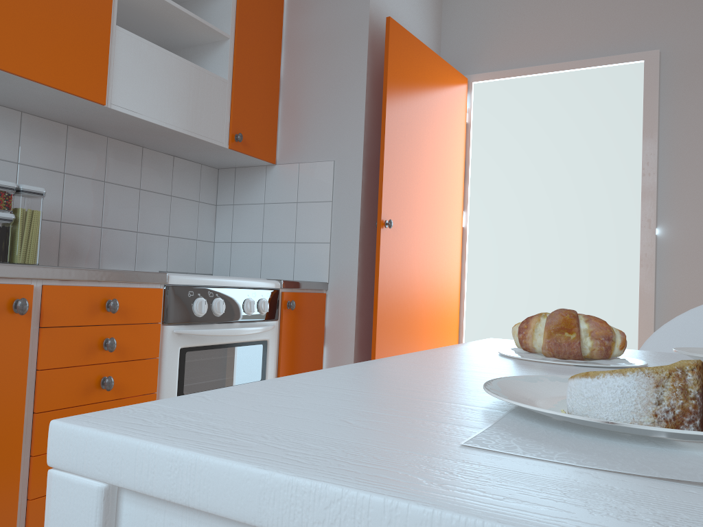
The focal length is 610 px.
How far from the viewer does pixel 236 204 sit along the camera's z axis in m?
3.00

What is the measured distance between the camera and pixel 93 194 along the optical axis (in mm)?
2418

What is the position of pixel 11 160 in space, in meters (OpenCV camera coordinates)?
(-1.12, -0.34, 2.12)

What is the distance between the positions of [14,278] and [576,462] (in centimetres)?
146

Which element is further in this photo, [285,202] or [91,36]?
[285,202]

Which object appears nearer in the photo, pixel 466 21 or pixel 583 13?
pixel 583 13

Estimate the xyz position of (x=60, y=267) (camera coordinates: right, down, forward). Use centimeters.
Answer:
(-69, 3, 154)

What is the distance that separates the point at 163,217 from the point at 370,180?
3.11ft

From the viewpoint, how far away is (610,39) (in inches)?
120

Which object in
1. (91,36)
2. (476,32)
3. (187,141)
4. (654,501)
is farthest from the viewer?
(476,32)

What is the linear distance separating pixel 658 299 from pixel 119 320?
2442 mm

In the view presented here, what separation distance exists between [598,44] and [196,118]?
207cm

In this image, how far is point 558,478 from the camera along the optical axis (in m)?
0.25

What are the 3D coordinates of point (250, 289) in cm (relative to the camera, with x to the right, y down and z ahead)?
(-30, 12, 222)

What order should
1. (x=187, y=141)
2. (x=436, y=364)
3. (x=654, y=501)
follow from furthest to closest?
(x=187, y=141)
(x=436, y=364)
(x=654, y=501)

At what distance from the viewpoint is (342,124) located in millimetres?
2733

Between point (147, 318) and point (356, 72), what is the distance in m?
1.51

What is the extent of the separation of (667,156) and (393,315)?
1.54m

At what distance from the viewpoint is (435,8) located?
3.42m

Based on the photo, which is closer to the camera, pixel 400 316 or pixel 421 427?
pixel 421 427

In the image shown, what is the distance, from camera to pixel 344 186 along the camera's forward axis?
2.71m

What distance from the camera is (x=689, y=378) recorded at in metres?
0.33

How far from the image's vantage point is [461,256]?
3301mm
